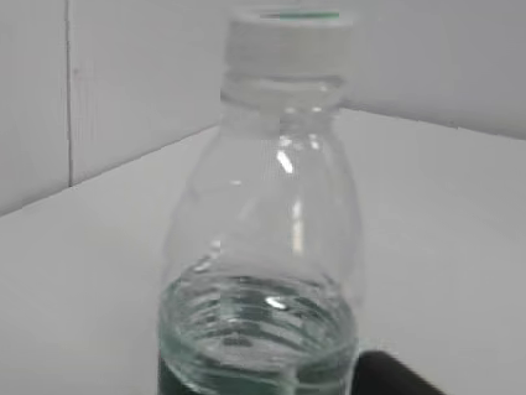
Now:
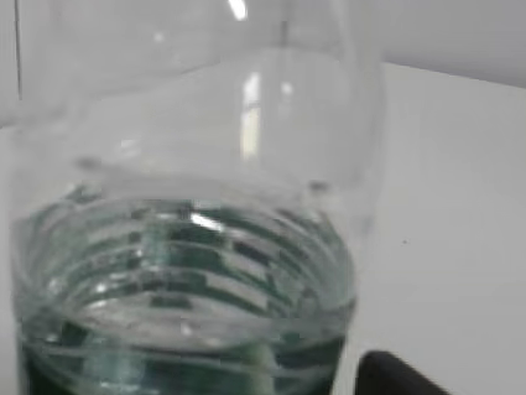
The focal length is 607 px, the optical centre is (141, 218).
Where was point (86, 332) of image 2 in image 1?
[212, 364]
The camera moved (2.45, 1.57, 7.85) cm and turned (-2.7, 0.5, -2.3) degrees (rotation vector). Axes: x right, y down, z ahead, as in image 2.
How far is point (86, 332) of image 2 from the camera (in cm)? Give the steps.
In image 1: (212, 364)
Lens distortion: small
With the camera's turn undone = (212, 364) rotated by (2.7, -0.5, 2.3) degrees = (201, 337)
Parallax in x = 201 - 86 = 115 px
Pixels from centre = 201 - 141 = 60 px
Depth = (focal length * move right - pixels from centre * move ahead) / parallax = (607 * 2.45 - 60 * 7.85) / 115 = (1487.15 - 471) / 115 = 1016.15 / 115 = 8.8 cm
